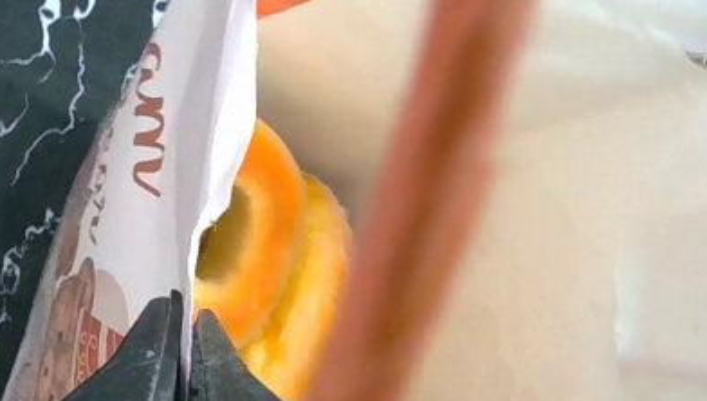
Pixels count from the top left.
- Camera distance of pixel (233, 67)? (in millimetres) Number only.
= 138
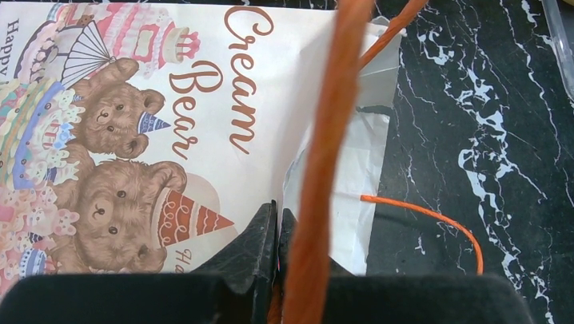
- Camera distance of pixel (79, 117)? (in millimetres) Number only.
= 307
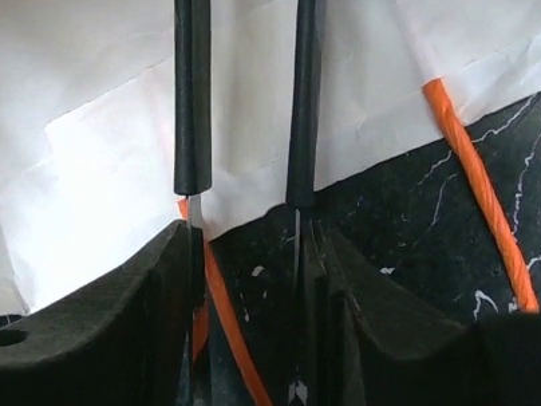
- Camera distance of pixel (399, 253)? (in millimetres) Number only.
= 146
